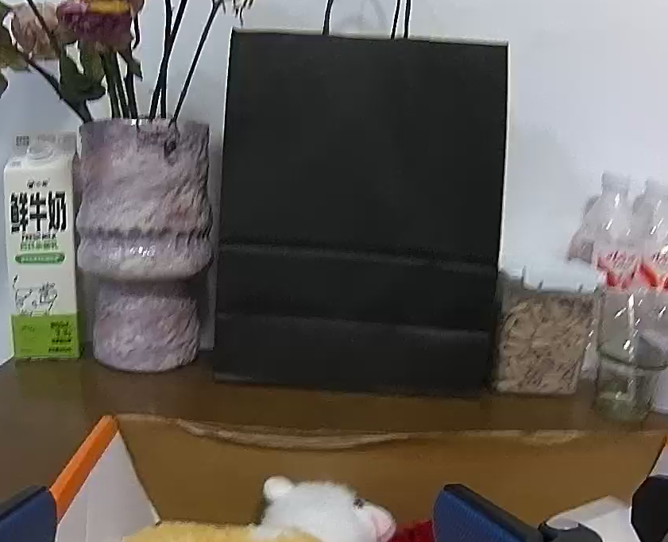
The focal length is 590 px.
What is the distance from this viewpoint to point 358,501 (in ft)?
0.91

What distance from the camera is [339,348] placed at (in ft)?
1.77

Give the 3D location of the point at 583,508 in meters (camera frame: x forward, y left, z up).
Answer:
(0.279, -0.137, -0.121)

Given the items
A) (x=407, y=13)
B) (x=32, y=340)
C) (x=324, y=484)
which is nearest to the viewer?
(x=324, y=484)

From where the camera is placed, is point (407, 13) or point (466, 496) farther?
point (407, 13)

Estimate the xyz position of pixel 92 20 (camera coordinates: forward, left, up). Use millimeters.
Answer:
(405, 178, 200)

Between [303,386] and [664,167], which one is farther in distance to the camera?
[664,167]

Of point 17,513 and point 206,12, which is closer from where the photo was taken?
point 17,513

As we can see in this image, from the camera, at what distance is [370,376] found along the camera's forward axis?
541mm

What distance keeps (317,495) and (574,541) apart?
0.20m

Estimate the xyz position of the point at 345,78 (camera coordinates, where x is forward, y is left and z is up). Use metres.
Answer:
(0.512, -0.013, 0.172)

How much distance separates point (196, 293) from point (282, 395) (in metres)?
0.14

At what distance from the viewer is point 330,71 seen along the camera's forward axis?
51.2cm

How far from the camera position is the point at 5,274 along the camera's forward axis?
2.112 ft

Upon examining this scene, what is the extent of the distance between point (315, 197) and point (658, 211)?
15.85 inches

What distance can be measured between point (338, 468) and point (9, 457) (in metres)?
0.24

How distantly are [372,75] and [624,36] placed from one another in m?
0.34

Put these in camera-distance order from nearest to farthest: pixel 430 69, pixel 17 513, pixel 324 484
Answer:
pixel 17 513 → pixel 324 484 → pixel 430 69

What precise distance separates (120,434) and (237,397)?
0.23 m

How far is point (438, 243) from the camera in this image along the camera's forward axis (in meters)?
0.53

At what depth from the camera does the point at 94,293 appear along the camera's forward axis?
1.901 ft

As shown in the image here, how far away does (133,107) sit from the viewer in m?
0.50

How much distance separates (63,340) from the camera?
0.56 meters
